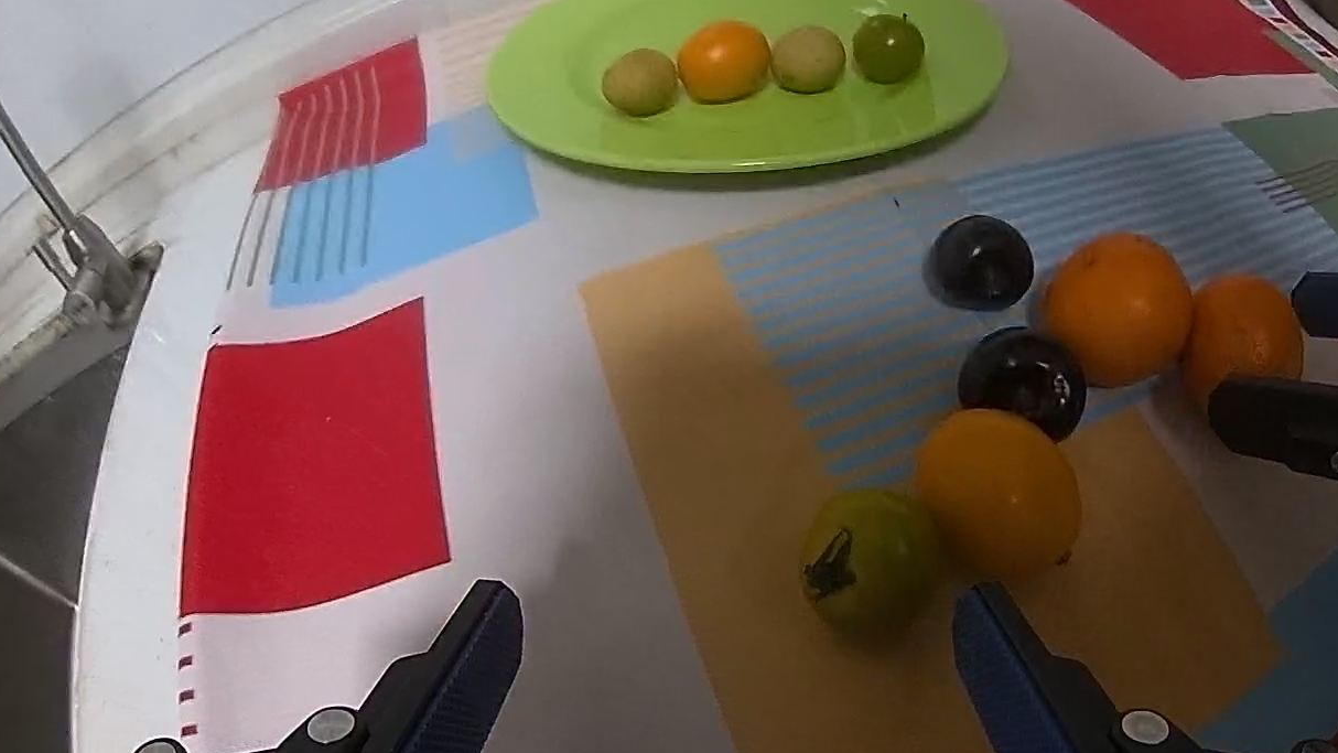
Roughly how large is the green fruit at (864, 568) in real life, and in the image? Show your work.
Actual span ~ 2.9 cm
Edges: (826, 623), (916, 496)
Apparent span = sqrt((916 - 826)**2 + (623 - 496)**2) = 156 px
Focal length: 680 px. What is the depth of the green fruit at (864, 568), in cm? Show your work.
Distance from the camera = focal length * actual span / apparent span = 680 * 2.9 / 156 = 12.6 cm
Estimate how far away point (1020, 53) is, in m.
0.266
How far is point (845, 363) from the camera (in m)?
0.173
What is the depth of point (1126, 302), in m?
0.137
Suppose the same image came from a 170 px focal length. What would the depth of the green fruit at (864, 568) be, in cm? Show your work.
Distance from the camera = focal length * actual span / apparent span = 170 * 2.9 / 156 = 3.2 cm
